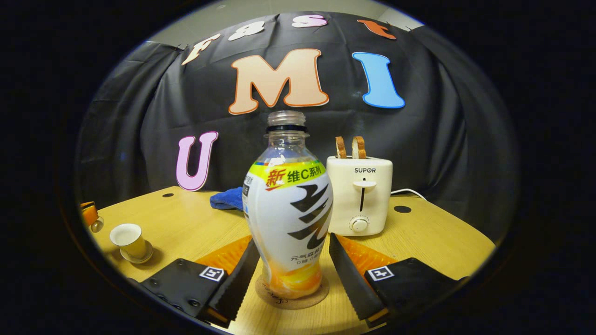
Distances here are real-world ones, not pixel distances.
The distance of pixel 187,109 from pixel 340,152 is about 81cm.
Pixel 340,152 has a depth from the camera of 32cm.
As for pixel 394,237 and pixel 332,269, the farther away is pixel 394,237.
